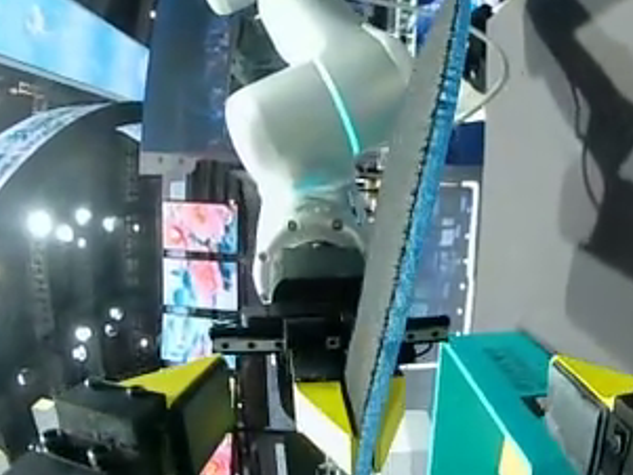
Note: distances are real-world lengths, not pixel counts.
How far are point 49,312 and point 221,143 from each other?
4050 millimetres

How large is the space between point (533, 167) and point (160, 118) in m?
2.27

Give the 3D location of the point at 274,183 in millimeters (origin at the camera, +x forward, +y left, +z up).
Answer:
(367, 35, 44)

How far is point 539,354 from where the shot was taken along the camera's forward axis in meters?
0.56

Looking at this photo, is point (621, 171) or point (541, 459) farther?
point (621, 171)

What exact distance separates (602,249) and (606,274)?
3.1 cm

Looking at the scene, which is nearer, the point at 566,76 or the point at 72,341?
the point at 566,76

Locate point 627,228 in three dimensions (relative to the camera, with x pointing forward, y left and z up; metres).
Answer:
(0.387, -0.325, 0.005)

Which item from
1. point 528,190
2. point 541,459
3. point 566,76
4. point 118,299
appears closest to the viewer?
point 541,459

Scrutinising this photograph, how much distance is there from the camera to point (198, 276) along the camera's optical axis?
6531 millimetres

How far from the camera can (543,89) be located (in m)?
0.59

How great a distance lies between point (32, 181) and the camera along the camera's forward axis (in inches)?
173.78

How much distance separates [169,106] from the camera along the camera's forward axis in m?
2.42

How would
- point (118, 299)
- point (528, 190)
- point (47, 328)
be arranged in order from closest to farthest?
1. point (528, 190)
2. point (47, 328)
3. point (118, 299)

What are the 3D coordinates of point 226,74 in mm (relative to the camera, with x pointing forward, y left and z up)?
(2397, 545, 908)

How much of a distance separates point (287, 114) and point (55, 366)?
6.01 metres

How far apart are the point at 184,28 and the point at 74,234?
389.8 cm

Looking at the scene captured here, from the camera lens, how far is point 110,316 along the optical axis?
600.7 centimetres

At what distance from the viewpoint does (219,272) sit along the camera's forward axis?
652.2cm

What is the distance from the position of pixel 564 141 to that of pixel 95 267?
20.394 feet

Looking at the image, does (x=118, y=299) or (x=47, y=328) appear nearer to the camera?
(x=47, y=328)

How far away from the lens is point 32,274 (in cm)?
456.6

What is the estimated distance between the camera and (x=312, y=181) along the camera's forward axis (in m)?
0.36
